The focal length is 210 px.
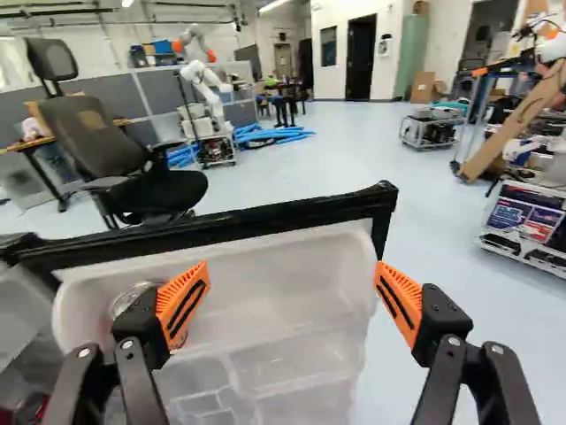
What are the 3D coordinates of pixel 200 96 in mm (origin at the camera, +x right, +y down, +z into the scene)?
(-1281, -1755, 2942)

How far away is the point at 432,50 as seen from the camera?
5.55 m

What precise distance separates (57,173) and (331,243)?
142.04 inches

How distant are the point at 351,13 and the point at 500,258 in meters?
7.64

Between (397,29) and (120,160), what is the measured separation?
7.09 meters

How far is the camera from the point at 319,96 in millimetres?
7603

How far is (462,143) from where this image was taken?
2.55 metres

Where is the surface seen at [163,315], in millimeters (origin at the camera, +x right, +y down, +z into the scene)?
(-73, 54, 120)

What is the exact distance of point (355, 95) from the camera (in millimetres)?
6784

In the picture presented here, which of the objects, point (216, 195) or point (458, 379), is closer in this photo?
point (458, 379)

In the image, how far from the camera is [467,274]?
110.3 cm

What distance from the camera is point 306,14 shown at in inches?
278.78

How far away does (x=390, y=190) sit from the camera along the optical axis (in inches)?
10.43

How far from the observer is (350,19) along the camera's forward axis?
590.2 centimetres

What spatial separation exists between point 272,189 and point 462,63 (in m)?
6.69

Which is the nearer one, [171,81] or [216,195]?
[216,195]

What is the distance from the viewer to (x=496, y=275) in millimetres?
1076

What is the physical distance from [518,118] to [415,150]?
118.8cm

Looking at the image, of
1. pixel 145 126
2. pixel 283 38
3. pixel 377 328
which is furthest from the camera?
pixel 283 38

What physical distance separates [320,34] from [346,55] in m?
1.22

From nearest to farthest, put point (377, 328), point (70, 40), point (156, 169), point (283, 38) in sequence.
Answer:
point (377, 328) → point (156, 169) → point (70, 40) → point (283, 38)

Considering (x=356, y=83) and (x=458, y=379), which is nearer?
(x=458, y=379)

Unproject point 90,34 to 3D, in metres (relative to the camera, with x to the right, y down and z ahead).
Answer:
(-5.287, -4.925, 5.250)
